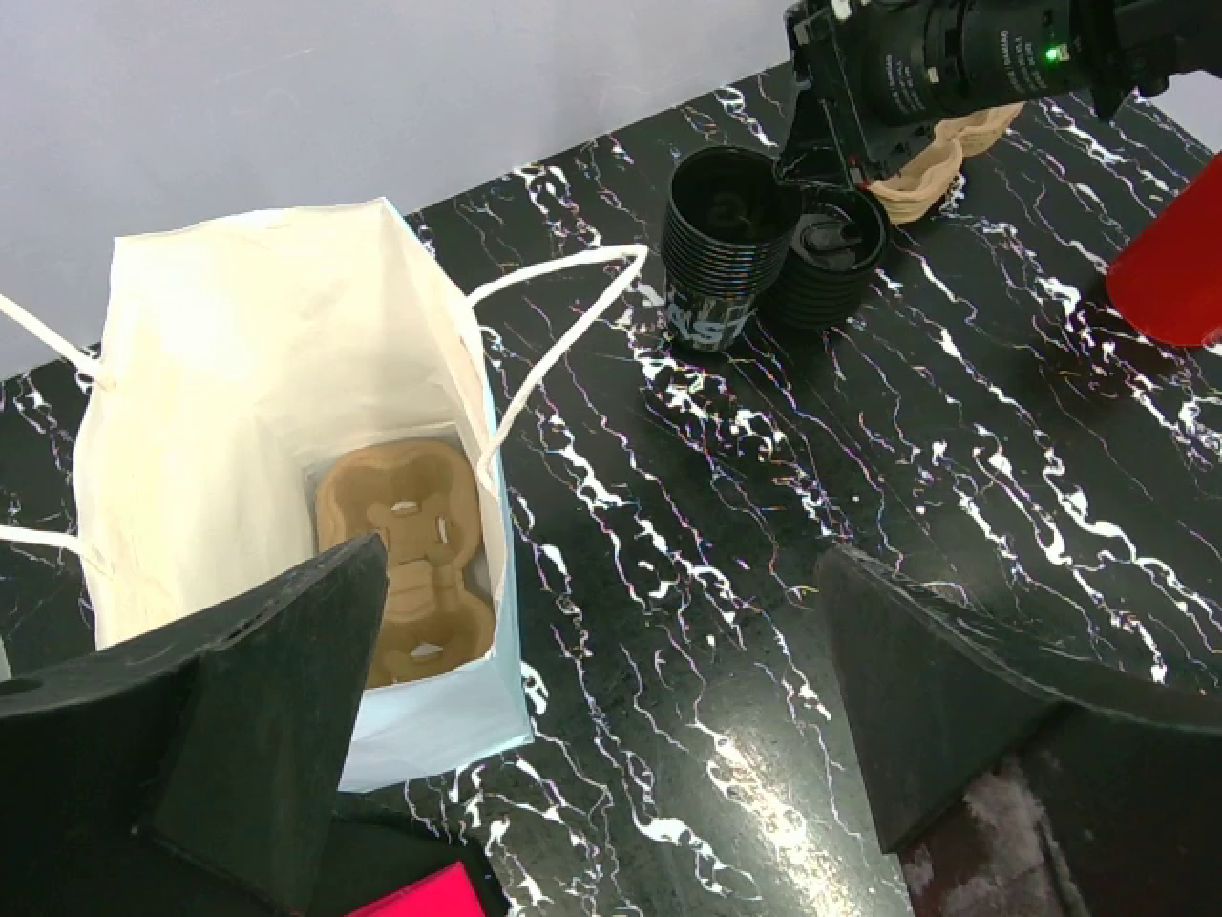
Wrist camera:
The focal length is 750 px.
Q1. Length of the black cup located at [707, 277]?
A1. 14.6 cm

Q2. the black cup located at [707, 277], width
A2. 8.2 cm

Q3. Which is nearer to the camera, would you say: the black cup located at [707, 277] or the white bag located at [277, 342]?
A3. the white bag

